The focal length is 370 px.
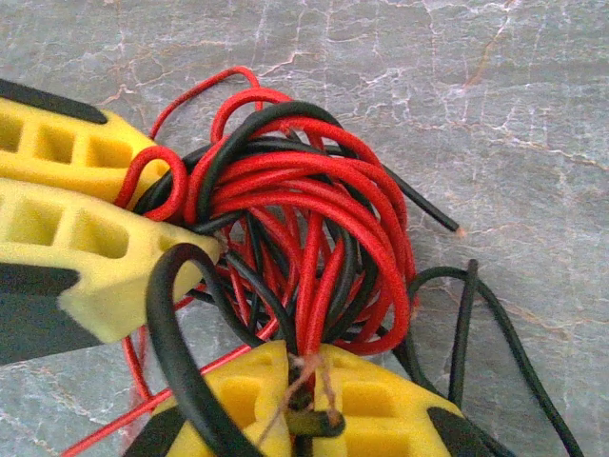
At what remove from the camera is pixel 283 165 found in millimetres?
82

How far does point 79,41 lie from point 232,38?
0.118 meters

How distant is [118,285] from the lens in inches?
3.14

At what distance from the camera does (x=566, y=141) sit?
12.2cm

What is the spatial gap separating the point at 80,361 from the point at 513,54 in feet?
0.766

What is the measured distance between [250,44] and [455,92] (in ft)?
0.328

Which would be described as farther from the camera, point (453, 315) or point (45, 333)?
point (453, 315)

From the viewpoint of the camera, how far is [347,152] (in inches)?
3.69

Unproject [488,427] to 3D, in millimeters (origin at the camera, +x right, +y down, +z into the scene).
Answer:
(57, 64, 116)

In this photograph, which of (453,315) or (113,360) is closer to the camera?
(453,315)

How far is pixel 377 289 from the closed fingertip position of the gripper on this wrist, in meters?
0.026

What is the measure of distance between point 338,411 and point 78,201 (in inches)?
2.75

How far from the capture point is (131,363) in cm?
16.5

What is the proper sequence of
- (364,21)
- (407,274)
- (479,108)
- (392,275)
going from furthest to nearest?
(364,21) > (479,108) > (407,274) > (392,275)

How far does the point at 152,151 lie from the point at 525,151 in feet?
0.387

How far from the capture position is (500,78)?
133 millimetres

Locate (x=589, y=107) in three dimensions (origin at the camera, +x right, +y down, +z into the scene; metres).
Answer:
(0.093, -0.039, 0.121)

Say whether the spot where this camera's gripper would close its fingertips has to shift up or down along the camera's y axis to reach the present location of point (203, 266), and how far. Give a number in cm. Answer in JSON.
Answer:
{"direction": "up", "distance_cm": 2.6}

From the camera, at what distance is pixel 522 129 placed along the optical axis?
128 millimetres

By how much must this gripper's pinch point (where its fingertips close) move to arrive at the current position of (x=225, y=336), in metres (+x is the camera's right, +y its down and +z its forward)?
(-0.035, 0.011, 0.062)

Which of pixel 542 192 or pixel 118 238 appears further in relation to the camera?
pixel 542 192

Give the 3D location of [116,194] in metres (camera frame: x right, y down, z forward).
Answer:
(-0.048, -0.008, 0.092)

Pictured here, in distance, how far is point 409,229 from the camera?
0.136m

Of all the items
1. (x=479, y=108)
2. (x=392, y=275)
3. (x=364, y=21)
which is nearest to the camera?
(x=392, y=275)

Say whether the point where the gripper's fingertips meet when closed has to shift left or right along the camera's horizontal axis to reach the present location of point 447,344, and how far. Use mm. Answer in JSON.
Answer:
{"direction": "right", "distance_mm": 46}

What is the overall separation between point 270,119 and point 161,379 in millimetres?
136

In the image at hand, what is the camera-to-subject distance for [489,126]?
0.132 metres
